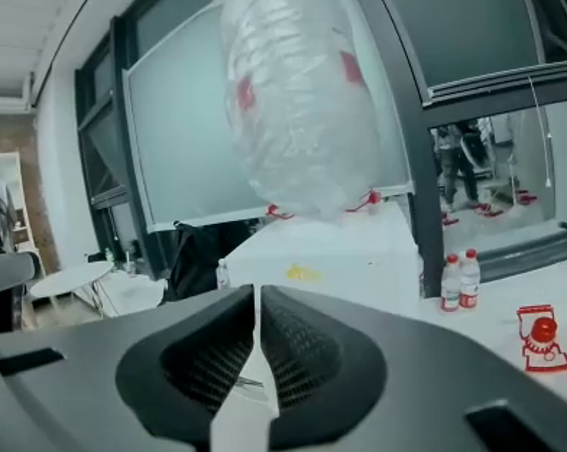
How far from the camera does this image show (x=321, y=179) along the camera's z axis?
31.7 centimetres

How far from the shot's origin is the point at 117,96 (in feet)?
4.095

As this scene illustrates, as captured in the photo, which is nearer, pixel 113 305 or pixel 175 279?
pixel 175 279

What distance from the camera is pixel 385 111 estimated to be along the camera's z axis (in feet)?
2.532

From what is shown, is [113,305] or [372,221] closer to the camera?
[372,221]

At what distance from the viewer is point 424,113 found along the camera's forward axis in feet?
2.151

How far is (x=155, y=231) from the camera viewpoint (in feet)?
5.187

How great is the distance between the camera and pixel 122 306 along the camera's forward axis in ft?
4.825

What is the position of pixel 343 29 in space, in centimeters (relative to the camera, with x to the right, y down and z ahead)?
(11.8, -33.4, 28.3)

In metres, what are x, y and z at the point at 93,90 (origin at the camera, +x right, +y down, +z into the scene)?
(-2.202, -1.472, 1.639)

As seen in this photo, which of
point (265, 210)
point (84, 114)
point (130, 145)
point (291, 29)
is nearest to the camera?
point (291, 29)

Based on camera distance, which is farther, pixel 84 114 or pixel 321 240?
pixel 84 114

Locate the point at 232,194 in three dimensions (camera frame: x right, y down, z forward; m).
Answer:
(-0.291, -0.176, 1.214)

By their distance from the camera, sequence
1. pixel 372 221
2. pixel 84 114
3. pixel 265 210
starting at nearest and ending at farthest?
pixel 372 221 < pixel 265 210 < pixel 84 114

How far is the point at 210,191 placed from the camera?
4.156 ft

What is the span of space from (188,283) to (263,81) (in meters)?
1.165

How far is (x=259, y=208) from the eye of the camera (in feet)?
3.829

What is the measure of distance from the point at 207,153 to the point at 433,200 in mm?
1154

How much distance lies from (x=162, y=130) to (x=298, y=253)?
1.441 m

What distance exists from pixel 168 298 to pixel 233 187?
0.788m

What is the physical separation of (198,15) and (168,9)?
51.3 cm

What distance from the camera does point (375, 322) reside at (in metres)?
0.080

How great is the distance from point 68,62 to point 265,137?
3.113m
